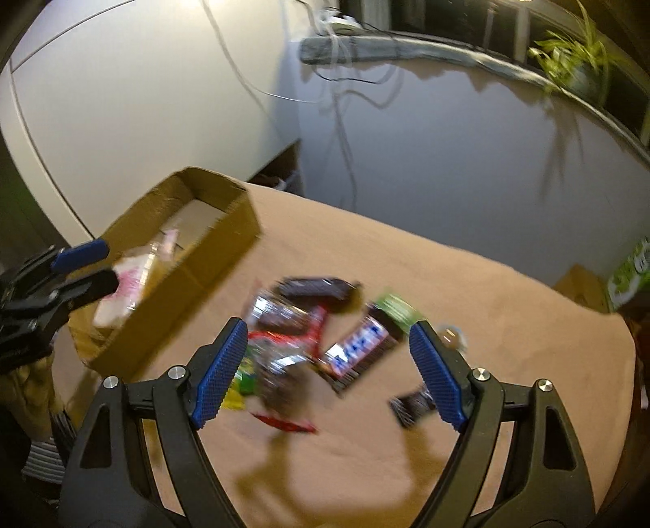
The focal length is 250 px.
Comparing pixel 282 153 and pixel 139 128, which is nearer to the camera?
pixel 139 128

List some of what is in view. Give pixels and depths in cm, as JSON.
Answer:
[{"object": "blue-and-white bar", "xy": [361, 345], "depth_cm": 18.6}, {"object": "small dark bar", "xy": [412, 406], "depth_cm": 16.1}, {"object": "pink-and-white packet", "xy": [125, 284], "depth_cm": 20.8}]

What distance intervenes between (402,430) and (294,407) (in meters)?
0.089

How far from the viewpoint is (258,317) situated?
0.192 meters

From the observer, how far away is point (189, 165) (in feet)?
1.436

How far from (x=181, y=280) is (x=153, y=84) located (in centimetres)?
36.9

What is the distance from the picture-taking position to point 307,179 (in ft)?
2.830

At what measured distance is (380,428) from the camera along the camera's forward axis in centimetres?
15.8

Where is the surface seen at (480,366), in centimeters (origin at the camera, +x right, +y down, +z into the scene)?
(13.8, 9.9, 17.5)

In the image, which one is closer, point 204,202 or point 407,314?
point 407,314

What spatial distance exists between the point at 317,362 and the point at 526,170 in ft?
2.045

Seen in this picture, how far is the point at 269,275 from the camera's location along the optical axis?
25.8 cm

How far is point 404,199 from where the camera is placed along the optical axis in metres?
0.713

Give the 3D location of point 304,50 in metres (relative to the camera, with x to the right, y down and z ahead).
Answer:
(-0.054, -0.525, 0.484)

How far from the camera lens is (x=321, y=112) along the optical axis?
633 millimetres

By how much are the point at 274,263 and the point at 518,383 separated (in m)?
0.279

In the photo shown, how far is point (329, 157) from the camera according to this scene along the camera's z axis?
0.744 metres
